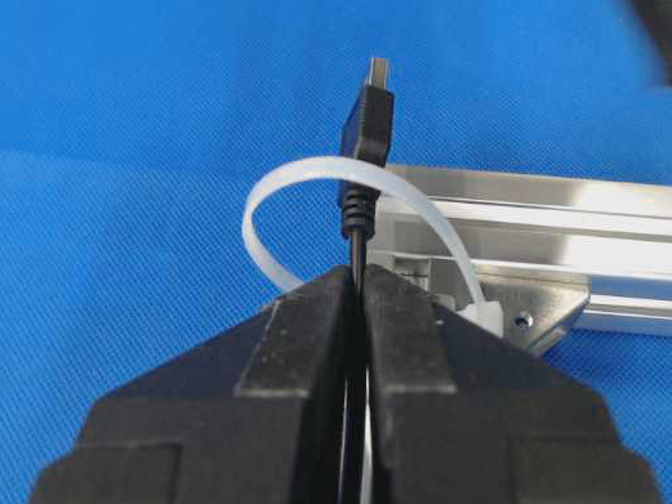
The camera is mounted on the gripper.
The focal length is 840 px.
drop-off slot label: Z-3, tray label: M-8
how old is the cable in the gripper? Can't tell its age from a photo.
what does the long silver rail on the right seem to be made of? Metal, probably aluminium
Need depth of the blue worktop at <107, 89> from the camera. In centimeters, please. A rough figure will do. 26 centimetres
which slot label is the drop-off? Z-3
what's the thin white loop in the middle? It looks like a plastic zip tie.
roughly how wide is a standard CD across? A standard CD is about 12 cm in diameter.
